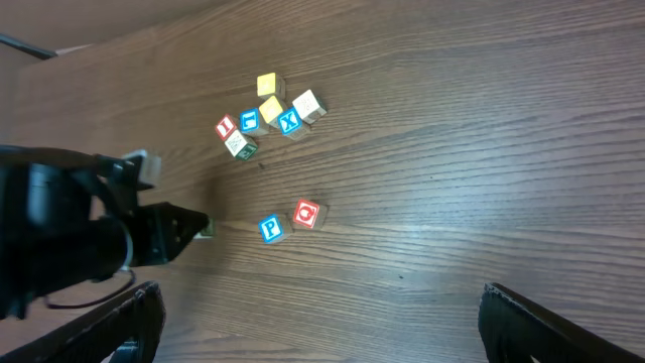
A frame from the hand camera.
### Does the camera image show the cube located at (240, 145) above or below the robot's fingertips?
In the camera image, the cube located at (240, 145) is above the robot's fingertips.

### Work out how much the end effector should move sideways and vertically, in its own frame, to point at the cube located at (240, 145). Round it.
You'd move 0.12 m left and 0.08 m down.

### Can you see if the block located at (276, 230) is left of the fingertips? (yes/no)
yes

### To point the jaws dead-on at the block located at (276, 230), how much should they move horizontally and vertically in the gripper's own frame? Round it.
It's 0.06 m left and 0.16 m down.

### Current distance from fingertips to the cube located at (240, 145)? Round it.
0.40 m.

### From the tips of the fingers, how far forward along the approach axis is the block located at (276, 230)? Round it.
Around 0.29 m to go.

